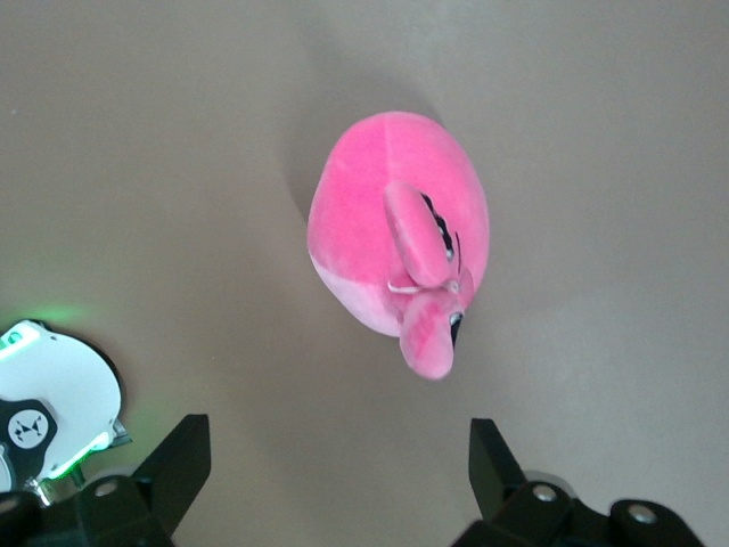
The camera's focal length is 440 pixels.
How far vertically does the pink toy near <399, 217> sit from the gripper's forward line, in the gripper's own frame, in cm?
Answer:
Up by 9 centimeters
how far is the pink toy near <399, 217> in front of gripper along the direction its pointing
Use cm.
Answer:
9 centimeters
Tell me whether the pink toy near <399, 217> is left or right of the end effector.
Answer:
Right
